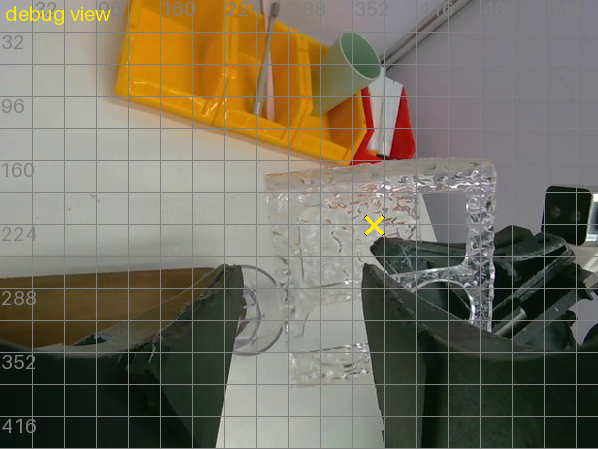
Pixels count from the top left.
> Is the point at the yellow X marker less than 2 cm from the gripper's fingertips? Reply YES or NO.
NO
